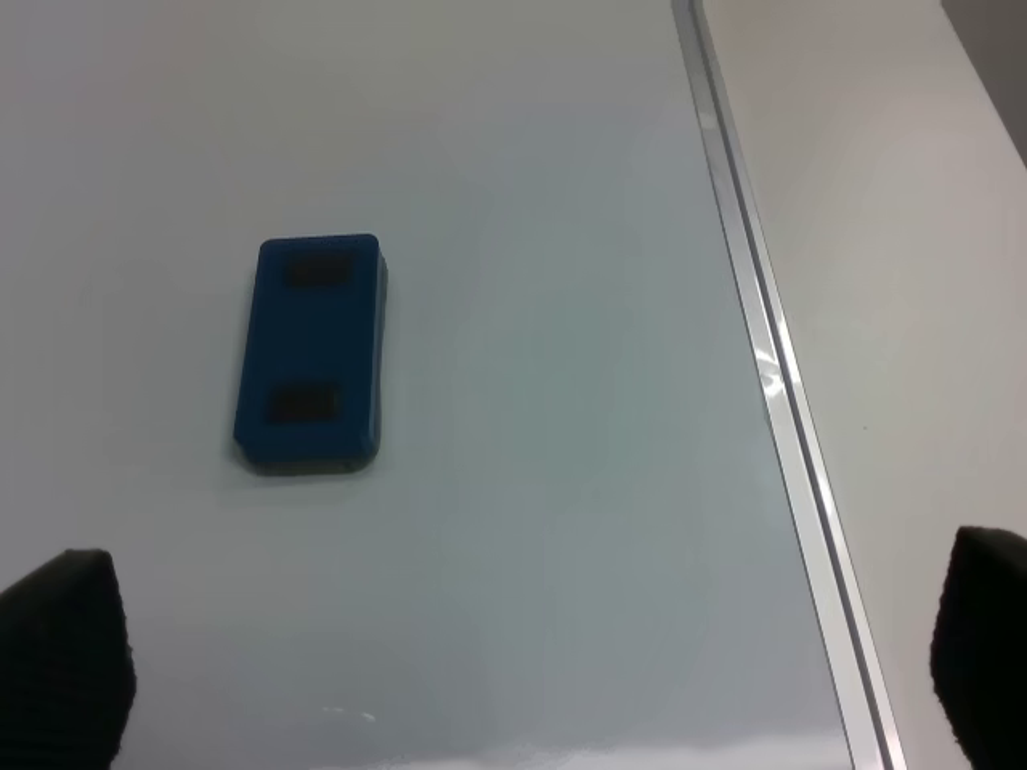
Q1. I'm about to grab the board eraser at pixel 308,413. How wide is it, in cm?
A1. The width across the board eraser at pixel 308,413 works out to 5.6 cm.

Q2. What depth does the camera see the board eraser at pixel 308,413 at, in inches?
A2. From the lens, the board eraser at pixel 308,413 is about 15.0 in away.

